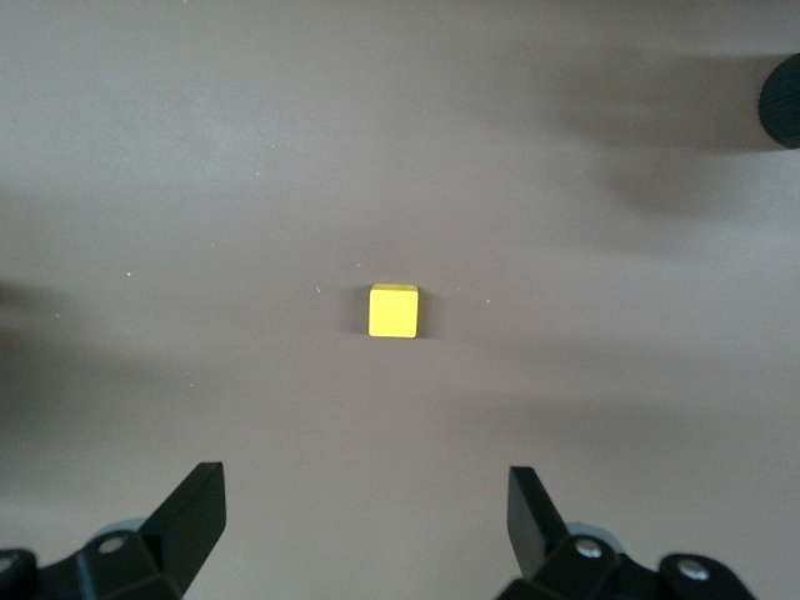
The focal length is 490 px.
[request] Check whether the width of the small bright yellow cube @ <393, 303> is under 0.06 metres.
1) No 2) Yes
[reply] 2)
